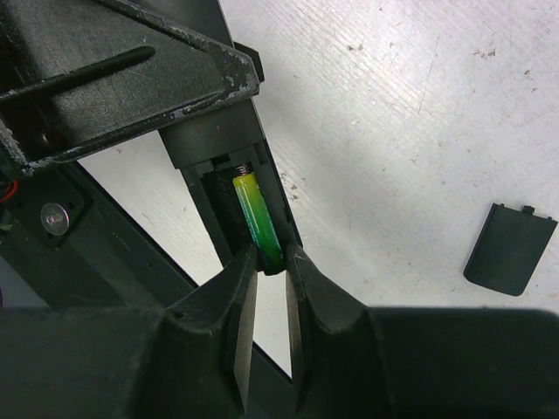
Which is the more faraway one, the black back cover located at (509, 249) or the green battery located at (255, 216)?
black back cover
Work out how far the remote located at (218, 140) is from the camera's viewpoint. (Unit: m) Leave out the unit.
0.130
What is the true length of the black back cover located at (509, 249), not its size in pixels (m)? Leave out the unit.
0.060
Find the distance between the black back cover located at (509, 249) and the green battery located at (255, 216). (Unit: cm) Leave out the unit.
18.3
